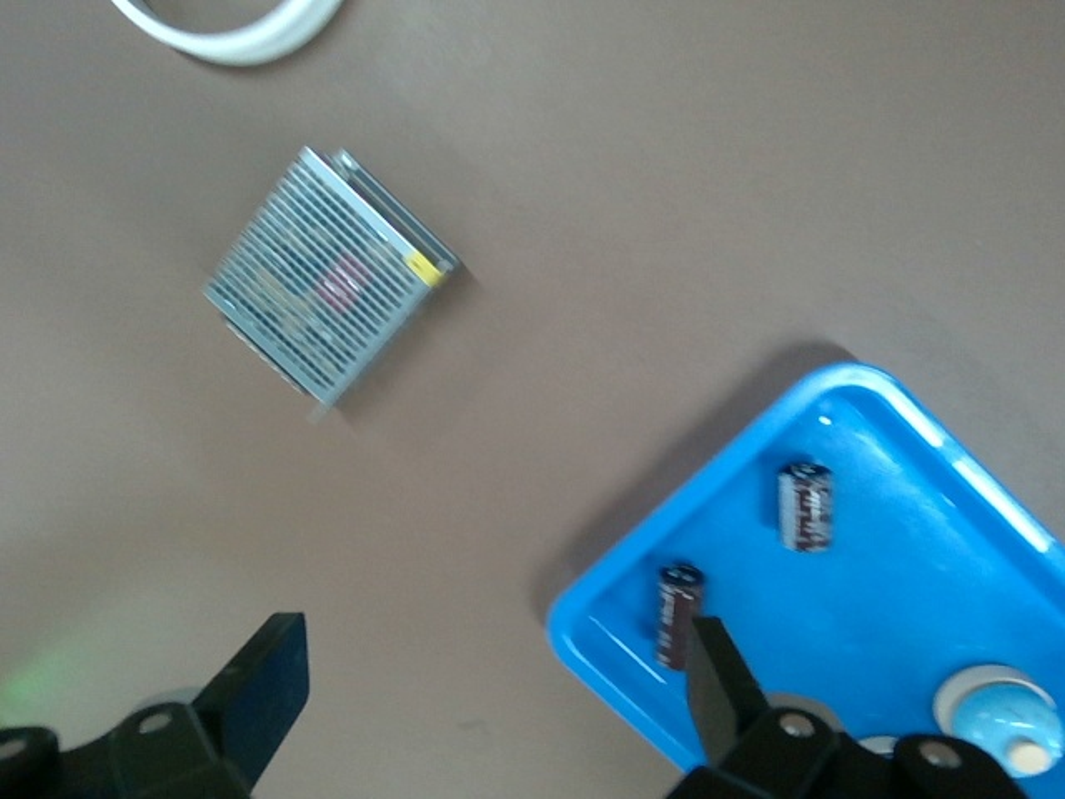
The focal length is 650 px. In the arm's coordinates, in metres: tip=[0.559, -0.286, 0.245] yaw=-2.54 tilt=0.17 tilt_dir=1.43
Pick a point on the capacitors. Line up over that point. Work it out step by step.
Capacitors: pixel (806, 506)
Spot straight below the gripper: (568, 419)
Error right in the image ~ 0.139 m
Error up in the image ~ -0.042 m
Image right, in the arm's axes = (cos(yaw), sin(yaw)) = (cos(-2.54), sin(-2.54)) = (-0.824, -0.566)
Image up, in the arm's axes = (-sin(yaw), cos(yaw)) = (0.566, -0.824)
Move = error right * image right + error up * image up = 0.139 * (-0.824, -0.566) + (-0.042) * (0.566, -0.824) = (-0.138, -0.044) m
Goal = tip + move = (0.559, -0.286) + (-0.138, -0.044) = (0.421, -0.330) m
Length of the move = sqrt((-0.138)**2 + (-0.044)**2) = 0.145 m
Lined up to begin with (within 0.02 m)? 0.145 >= 0.02, so no
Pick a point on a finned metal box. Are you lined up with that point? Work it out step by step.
Finned metal box: pixel (326, 273)
Spot straight below the gripper: (568, 419)
Error right in the image ~ -0.134 m
Error up in the image ~ 0.093 m
Image right, in the arm's axes = (cos(yaw), sin(yaw)) = (cos(-2.54), sin(-2.54)) = (-0.824, -0.566)
Image up, in the arm's axes = (-sin(yaw), cos(yaw)) = (0.566, -0.824)
Move = error right * image right + error up * image up = -0.134 * (-0.824, -0.566) + 0.093 * (0.566, -0.824) = (0.163, -0.001) m
Goal = tip + move = (0.559, -0.286) + (0.163, -0.001) = (0.722, -0.287) m
Length of the move = sqrt(0.163**2 + (-0.001)**2) = 0.163 m
Lined up (within 0.02 m)? 0.163 >= 0.02, so no
